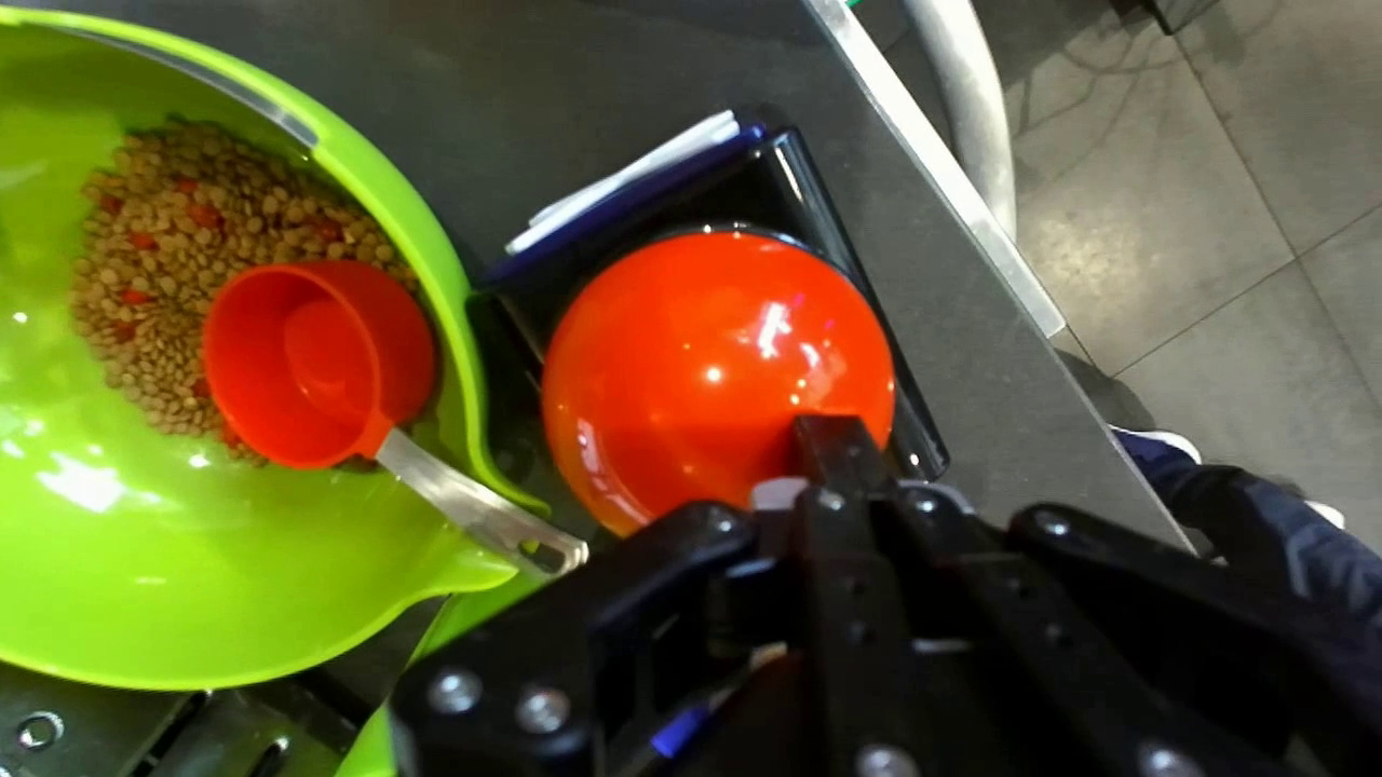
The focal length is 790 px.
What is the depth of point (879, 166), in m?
0.26
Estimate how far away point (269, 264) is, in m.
0.27
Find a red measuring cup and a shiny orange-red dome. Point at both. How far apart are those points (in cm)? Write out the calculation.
Red measuring cup: at (323, 362), depth ≈ 27.8 cm
Shiny orange-red dome: at (701, 355), depth ≈ 16.8 cm
Offset in the image plane ≈ 13.1 cm
Depth offset = 27.8 - 16.8 = 11.0 cm
Distance = √(offset in the image plane² + depth offset²) = √(13.1² + 11.0²) = 17.1 cm
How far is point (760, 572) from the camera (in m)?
0.12
